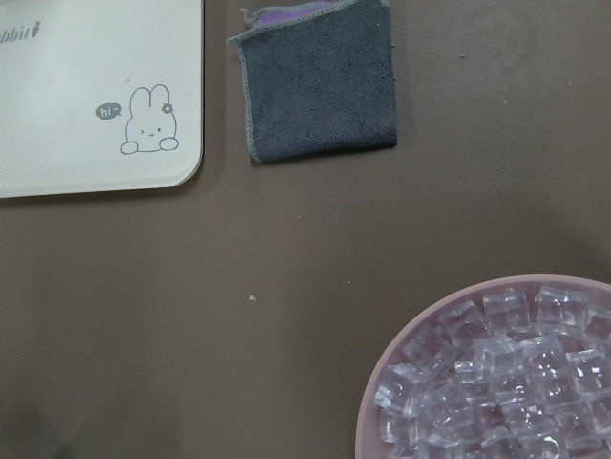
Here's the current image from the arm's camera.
Depth reading at the spot at pixel (94, 430)? A rough figure will do.
41 cm

Order the spot at pixel (215, 261) and the spot at pixel (598, 170) by distance to the camera: which is closest?
The spot at pixel (598, 170)

Say which is more distant from the camera: the spot at pixel (570, 295) or the spot at pixel (394, 100).
The spot at pixel (394, 100)

